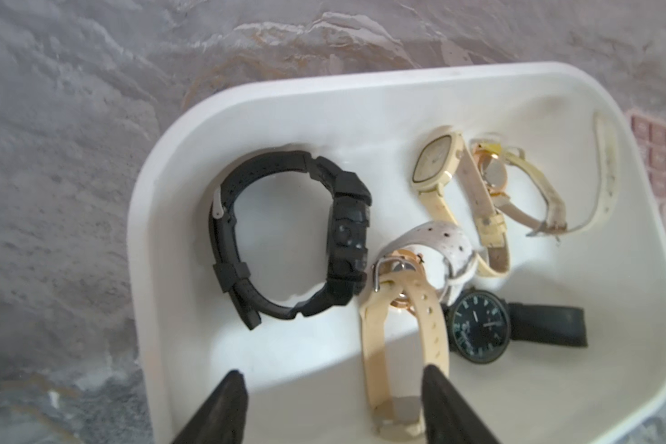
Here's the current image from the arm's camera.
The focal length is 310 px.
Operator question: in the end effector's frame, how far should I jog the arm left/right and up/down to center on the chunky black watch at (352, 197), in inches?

right: 0.3; up: 1.3

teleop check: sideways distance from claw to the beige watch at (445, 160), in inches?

right: 2.4

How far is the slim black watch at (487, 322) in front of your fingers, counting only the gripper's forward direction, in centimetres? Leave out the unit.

7.0

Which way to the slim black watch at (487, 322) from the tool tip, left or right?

right

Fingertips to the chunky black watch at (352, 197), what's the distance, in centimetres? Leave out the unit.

6.5

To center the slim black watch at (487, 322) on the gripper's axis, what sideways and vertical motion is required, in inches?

right: 3.6; down: 1.9

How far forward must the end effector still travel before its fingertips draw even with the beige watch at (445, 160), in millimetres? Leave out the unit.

97

